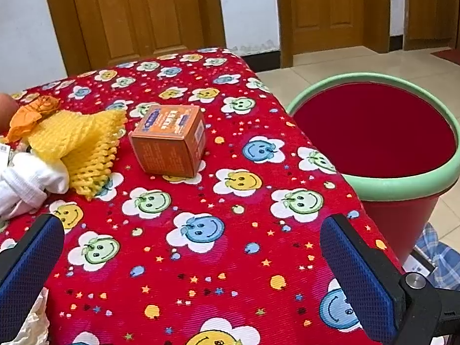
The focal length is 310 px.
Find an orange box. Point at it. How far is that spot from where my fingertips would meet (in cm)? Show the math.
Where the fingertips would meet: pixel (197, 212), depth ≈ 12.9 cm
Orange box: pixel (169, 140), depth ≈ 23.5 cm
Ahead = object depth − fingertip depth = 23.5 − 12.9 = 10.6 cm
Right of the fingertips ≈ -2.1 cm
Down from the fingertips ≈ -2.7 cm
Total distance = √(ahead² + right² + down²) = √(10.6² + (-2.1)² + (-2.7)²) = 11.1 cm
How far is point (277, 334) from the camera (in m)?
0.128
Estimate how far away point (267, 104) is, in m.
0.334
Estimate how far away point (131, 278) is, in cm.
17.1
